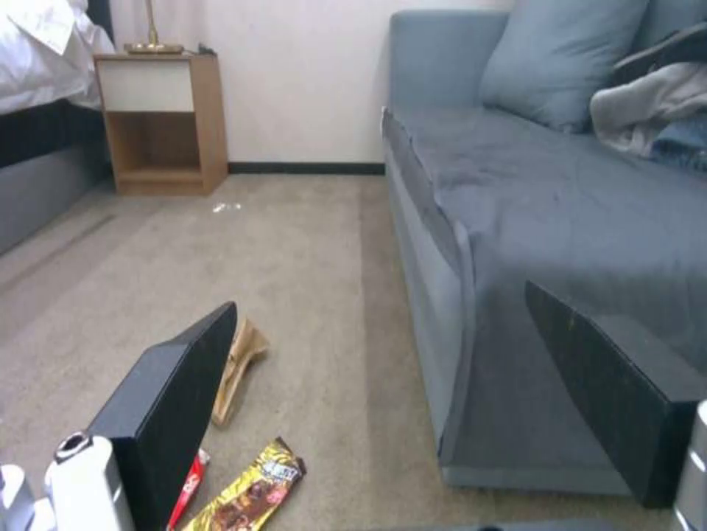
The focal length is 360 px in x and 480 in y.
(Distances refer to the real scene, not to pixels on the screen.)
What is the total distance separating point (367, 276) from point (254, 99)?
1103mm

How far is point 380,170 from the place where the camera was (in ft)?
6.208

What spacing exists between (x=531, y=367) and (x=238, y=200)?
139.2 cm

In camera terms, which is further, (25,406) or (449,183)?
(25,406)

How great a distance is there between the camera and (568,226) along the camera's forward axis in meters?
0.433

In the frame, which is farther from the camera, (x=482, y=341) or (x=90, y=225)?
(x=90, y=225)

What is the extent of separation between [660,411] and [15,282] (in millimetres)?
1366

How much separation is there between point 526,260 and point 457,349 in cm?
10.3

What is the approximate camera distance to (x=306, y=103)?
1798 millimetres

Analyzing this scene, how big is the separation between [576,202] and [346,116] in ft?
4.723

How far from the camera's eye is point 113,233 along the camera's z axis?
50.31 inches

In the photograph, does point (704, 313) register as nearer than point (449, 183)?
Yes

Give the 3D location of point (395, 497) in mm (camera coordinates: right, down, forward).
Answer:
(62, 260, 533)

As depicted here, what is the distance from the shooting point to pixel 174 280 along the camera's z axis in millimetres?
1022

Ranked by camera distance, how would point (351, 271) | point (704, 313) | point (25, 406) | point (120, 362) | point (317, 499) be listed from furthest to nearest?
point (351, 271), point (120, 362), point (25, 406), point (317, 499), point (704, 313)

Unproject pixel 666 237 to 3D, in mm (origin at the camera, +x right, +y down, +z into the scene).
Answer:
(360, -21, 412)

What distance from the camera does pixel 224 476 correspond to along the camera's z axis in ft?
1.819

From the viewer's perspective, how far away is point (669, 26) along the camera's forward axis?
89.7 cm

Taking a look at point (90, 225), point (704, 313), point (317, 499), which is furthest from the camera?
point (90, 225)

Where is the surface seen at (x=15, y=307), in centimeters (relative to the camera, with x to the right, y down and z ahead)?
(-85.0, 8.5, 90.6)

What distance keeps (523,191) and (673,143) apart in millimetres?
436

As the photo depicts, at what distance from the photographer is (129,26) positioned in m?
1.686

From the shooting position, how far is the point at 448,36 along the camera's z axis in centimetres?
155.6
